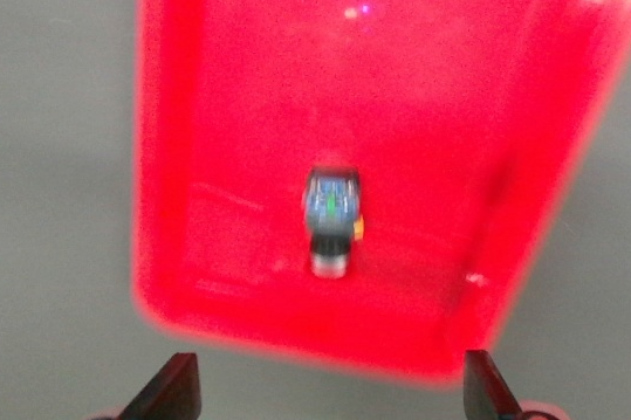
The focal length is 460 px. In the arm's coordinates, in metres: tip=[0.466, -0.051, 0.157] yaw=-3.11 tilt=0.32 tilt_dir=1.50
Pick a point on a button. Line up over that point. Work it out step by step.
Button: at (331, 218)
Spot straight below the gripper: (351, 223)
Gap right in the image ≈ -0.013 m
Gap up in the image ≈ 0.004 m
Image right, in the arm's axes = (cos(yaw), sin(yaw)) = (cos(-3.11), sin(-3.11)) = (-1.000, -0.032)
Image up, in the arm's axes = (-sin(yaw), cos(yaw)) = (0.032, -1.000)
Move = gap right × image right + gap up × image up = -0.013 × (-1.000, -0.032) + 0.004 × (0.032, -1.000) = (0.013, -0.004) m
Target = tip + move = (0.466, -0.051) + (0.013, -0.004) = (0.479, -0.055) m
Distance to move = √(0.013² + (-0.004)²) = 0.014 m
Lined up before moving (within 0.02 m)? 0.014 < 0.02, so yes
